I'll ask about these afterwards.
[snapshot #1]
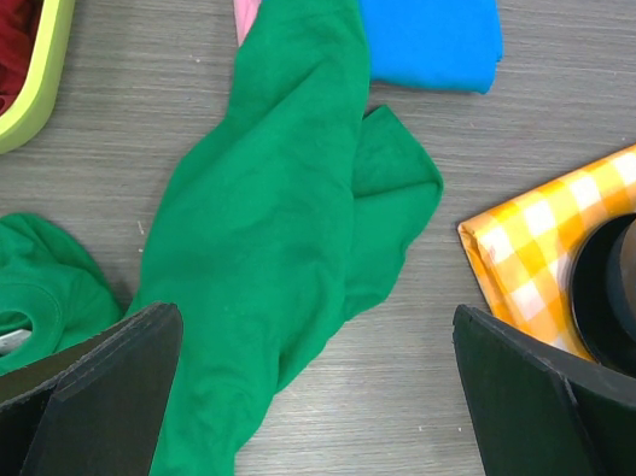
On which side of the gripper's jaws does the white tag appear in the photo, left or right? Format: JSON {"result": "left"}
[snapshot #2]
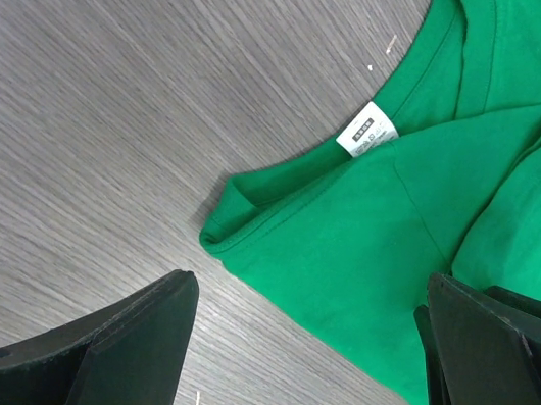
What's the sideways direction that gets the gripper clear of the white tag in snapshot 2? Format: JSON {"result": "left"}
